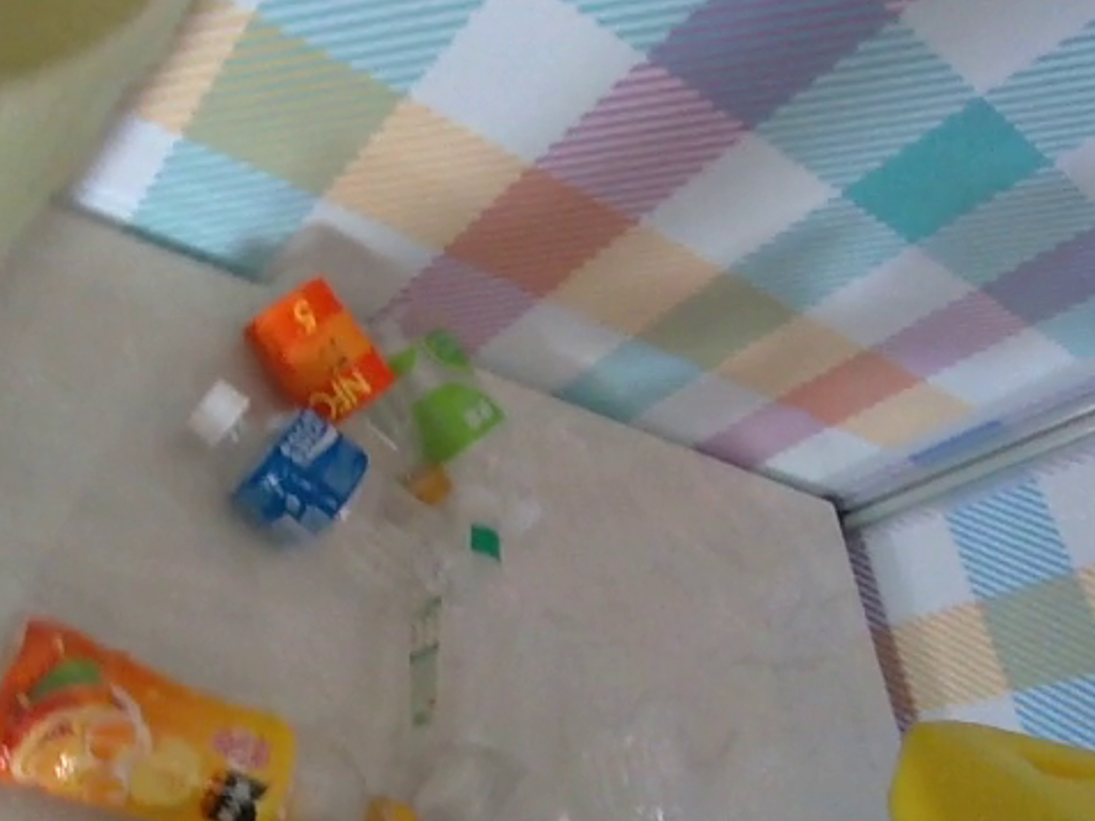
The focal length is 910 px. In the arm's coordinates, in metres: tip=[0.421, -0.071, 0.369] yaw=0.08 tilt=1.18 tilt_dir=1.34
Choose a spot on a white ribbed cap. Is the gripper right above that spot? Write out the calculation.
White ribbed cap: pixel (221, 410)
Going straight down, the gripper lands: below the picture
Offset right in the picture ~ 0.077 m
Offset up in the picture ~ 0.256 m
Picture right, in the arm's axes = (cos(yaw), sin(yaw)) = (cos(0.08), sin(0.08)) = (0.997, 0.080)
Picture up, in the arm's axes = (-sin(yaw), cos(yaw)) = (-0.080, 0.997)
Move = offset right * picture right + offset up * picture up = 0.077 * (0.997, 0.080) + 0.256 * (-0.080, 0.997) = (0.056, 0.261) m
New position = tip + move = (0.421, -0.071) + (0.056, 0.261) = (0.477, 0.190) m
Distance to move = sqrt(0.056**2 + 0.261**2) = 0.267 m
Lined up (within 0.02 m)? 0.267 >= 0.02, so no
